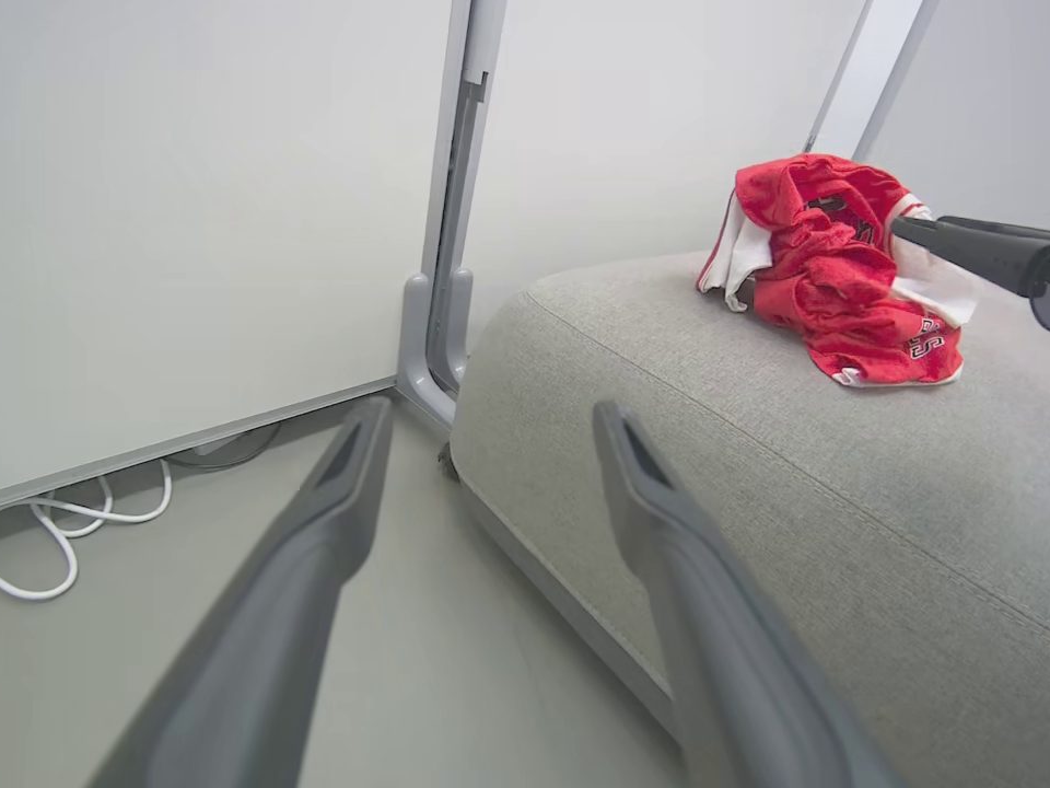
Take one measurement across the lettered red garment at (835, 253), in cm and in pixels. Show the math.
Actual size ≈ 19.2 cm
Endpoints: (792, 158), (896, 384)
Size in the image = √((896 − 792)² + (384 − 158)²) = 249 px
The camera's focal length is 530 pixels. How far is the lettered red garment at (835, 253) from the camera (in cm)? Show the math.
Distance = focal length × actual size ÷ size in the image = 530 × 19.2 ÷ 249 = 40.9 cm
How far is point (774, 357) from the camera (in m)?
0.418
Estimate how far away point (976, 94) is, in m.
1.072
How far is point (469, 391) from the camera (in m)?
0.567
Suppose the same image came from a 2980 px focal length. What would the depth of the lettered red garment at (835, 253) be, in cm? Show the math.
Distance = focal length × actual size ÷ size in the image = 2980 × 19.2 ÷ 249 = 229.8 cm
